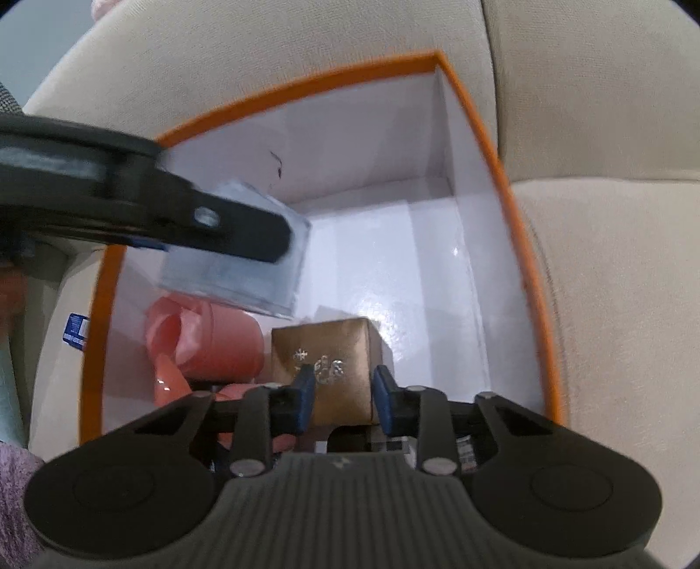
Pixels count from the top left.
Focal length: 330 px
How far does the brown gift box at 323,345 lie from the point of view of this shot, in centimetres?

approx. 13.0 centimeters

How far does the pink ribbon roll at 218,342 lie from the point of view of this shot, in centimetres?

approx. 17.9 centimeters

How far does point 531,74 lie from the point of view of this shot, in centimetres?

approx. 18.3 centimeters

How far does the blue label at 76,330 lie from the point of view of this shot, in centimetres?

approx. 29.6 centimeters

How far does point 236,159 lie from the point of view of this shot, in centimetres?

approx. 20.2 centimeters

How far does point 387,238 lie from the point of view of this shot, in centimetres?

approx. 23.2 centimeters

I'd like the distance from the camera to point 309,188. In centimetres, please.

approx. 24.1 centimeters

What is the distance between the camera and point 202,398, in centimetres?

approx. 8.1 centimeters

